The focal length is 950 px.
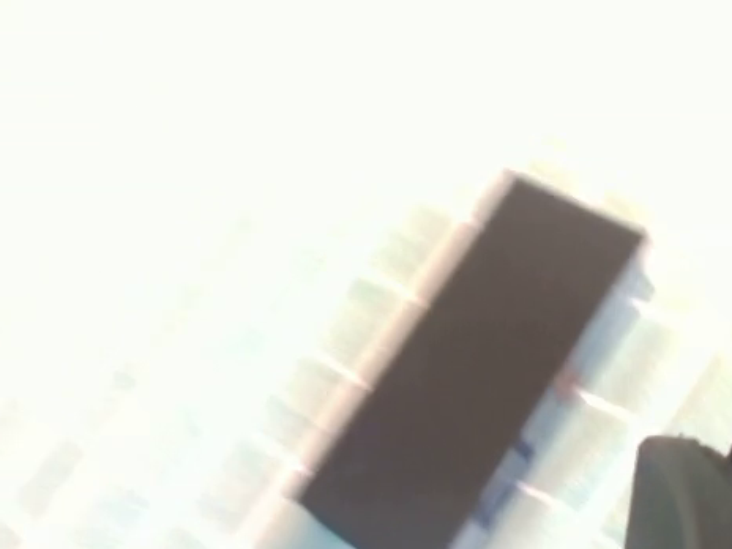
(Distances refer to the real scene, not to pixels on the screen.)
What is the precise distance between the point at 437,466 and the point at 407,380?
0.125ft

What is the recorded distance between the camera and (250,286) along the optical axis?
47.5 centimetres

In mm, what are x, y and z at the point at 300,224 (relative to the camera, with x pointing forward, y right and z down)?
(483, -33, -25)

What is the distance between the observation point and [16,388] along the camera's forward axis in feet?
1.589

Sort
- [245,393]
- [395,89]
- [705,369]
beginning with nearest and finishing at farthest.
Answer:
[705,369], [245,393], [395,89]

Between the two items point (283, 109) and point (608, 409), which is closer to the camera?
point (608, 409)

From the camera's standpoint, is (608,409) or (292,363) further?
(292,363)

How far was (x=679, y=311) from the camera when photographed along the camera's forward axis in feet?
1.364

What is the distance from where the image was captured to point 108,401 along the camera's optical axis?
0.468m

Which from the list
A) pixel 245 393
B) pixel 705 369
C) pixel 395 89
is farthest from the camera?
pixel 395 89

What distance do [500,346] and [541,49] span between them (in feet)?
0.584

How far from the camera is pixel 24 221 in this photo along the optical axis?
529 millimetres

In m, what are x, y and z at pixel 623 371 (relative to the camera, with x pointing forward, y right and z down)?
(0.410, 0.110, 0.042)

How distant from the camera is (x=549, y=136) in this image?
0.468 meters

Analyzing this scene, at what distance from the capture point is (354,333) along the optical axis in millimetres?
450

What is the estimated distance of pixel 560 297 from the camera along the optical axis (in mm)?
393

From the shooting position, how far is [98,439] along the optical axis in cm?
46.0

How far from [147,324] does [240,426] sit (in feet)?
0.259

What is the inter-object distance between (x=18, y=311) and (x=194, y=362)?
11.0 centimetres

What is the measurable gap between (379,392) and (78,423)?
0.167m

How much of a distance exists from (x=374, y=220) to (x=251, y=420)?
4.56 inches

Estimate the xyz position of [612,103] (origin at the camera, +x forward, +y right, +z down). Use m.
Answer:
(0.467, 0.119, -0.082)

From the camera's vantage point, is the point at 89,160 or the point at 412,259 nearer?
the point at 412,259
